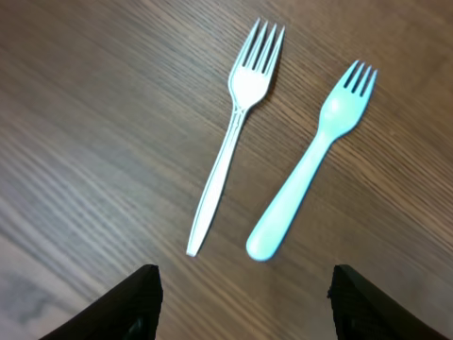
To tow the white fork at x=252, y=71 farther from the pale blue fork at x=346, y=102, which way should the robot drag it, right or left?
Left.
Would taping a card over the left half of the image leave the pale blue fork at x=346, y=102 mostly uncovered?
Yes.
